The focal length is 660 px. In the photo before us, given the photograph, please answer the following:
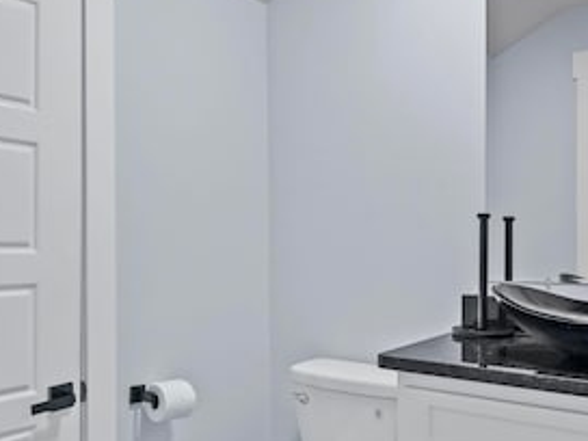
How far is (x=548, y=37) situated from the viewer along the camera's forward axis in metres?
1.90

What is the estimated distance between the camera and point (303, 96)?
7.74 feet

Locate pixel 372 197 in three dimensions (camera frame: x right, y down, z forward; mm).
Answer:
(265, -70, 2179)

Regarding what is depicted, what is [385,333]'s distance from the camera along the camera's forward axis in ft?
6.99

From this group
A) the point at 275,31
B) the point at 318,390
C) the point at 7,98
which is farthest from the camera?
the point at 275,31

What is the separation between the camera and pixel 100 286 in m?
1.82

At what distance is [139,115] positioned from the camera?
199 centimetres

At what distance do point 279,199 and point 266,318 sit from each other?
443 mm

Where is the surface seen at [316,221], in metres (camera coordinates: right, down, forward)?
(0.08, 0.01, 2.31)

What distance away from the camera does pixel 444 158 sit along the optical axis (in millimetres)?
2037

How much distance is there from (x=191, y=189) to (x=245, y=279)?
403mm

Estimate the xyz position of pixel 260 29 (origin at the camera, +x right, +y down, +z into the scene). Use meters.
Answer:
(-0.12, -0.69, 2.45)

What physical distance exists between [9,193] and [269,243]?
1.02m

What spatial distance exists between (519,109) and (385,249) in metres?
0.60

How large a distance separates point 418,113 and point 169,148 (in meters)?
0.79

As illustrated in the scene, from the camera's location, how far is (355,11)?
224 cm

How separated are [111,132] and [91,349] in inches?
23.7

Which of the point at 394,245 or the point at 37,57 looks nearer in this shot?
the point at 37,57

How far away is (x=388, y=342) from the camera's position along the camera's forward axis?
6.97 feet

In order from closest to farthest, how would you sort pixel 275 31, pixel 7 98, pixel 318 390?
pixel 7 98 < pixel 318 390 < pixel 275 31

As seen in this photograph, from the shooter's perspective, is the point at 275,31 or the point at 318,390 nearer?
the point at 318,390

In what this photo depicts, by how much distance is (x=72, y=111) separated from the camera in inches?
70.2

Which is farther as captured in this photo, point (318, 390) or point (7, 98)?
point (318, 390)
